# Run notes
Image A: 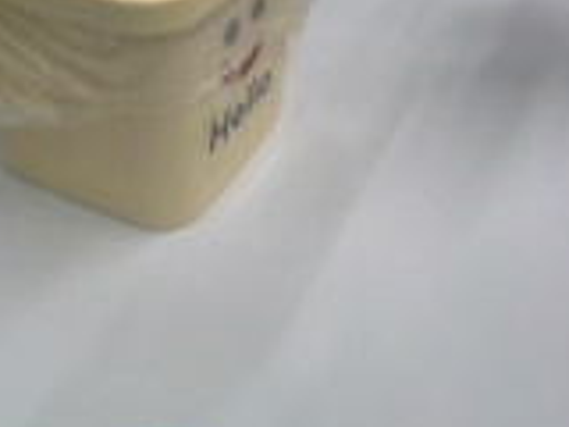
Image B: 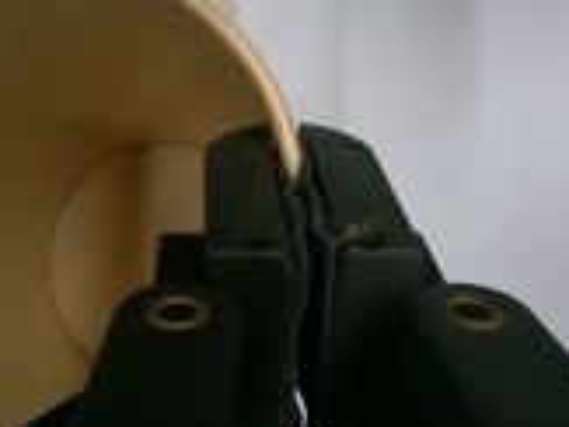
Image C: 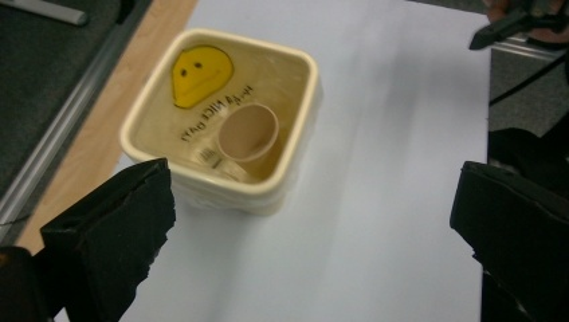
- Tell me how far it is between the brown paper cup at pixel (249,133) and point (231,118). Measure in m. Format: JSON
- {"estimate_m": 0.029}
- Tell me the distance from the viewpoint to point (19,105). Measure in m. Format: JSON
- {"estimate_m": 1.226}
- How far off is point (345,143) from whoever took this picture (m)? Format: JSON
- {"estimate_m": 0.419}
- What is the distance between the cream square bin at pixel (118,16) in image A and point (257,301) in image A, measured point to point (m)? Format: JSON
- {"estimate_m": 0.160}
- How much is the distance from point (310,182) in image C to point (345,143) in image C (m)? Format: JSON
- {"estimate_m": 0.079}
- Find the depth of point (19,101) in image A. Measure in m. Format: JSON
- {"estimate_m": 0.380}
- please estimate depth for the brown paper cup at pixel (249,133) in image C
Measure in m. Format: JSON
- {"estimate_m": 0.357}
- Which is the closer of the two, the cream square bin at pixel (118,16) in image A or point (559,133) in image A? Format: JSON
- {"estimate": "cream square bin at pixel (118,16) in image A"}
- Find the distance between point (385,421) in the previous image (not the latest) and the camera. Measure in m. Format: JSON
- {"estimate_m": 0.086}
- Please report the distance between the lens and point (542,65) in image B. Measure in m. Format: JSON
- {"estimate_m": 0.428}
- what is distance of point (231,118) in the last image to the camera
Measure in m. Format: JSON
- {"estimate_m": 0.343}
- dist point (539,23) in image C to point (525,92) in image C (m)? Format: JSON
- {"estimate_m": 1.195}
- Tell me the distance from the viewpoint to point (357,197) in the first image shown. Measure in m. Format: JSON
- {"estimate_m": 0.452}
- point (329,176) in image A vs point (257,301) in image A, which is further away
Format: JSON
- {"estimate": "point (329,176) in image A"}
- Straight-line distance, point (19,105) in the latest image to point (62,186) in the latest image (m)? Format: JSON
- {"estimate_m": 1.159}
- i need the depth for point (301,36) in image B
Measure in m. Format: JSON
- {"estimate_m": 0.431}
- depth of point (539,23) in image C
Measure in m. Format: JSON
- {"estimate_m": 0.248}
